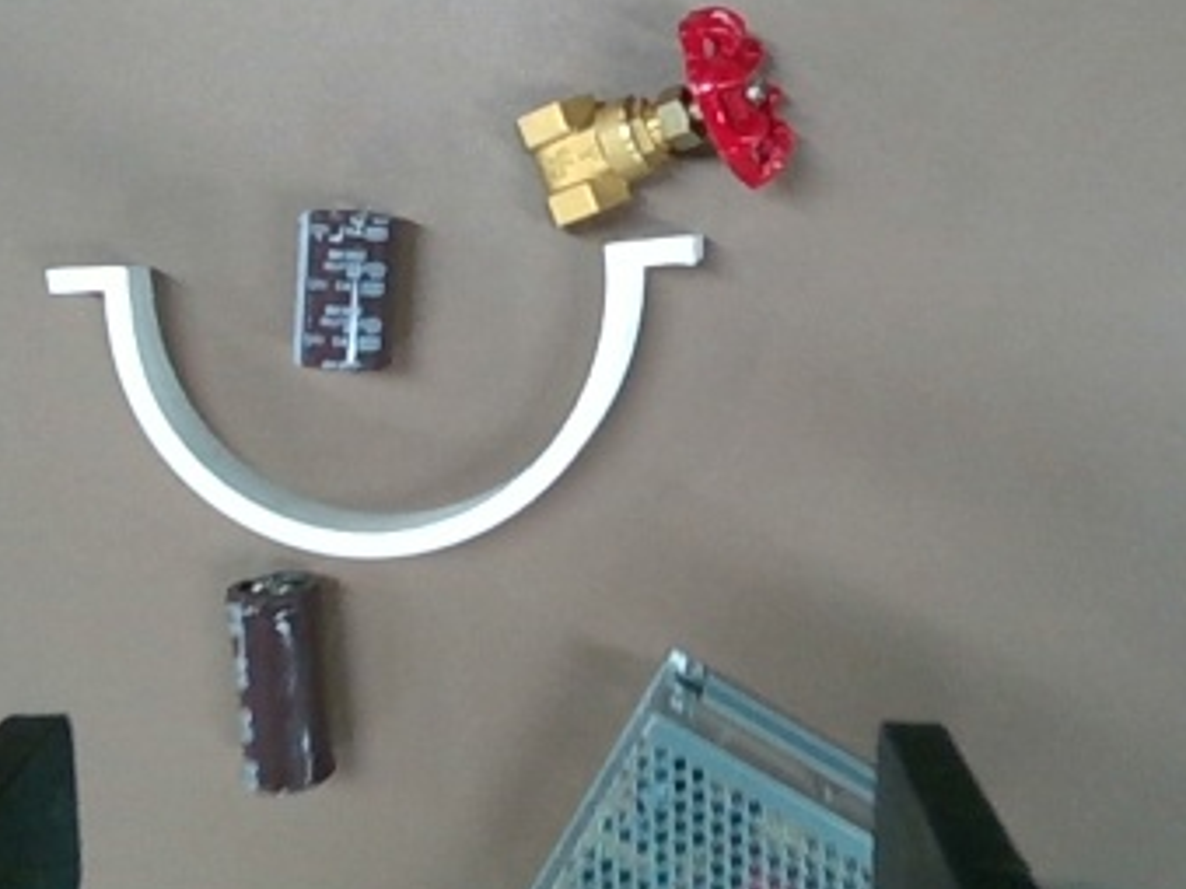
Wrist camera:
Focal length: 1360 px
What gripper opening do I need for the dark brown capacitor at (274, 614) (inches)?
1.1 inches
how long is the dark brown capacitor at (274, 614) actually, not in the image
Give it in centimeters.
6.7 centimeters
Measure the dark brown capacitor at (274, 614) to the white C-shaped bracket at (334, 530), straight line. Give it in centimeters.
3.3 centimeters
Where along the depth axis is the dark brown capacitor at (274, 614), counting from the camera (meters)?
0.414 meters
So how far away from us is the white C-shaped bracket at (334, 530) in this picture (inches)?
16.1 inches
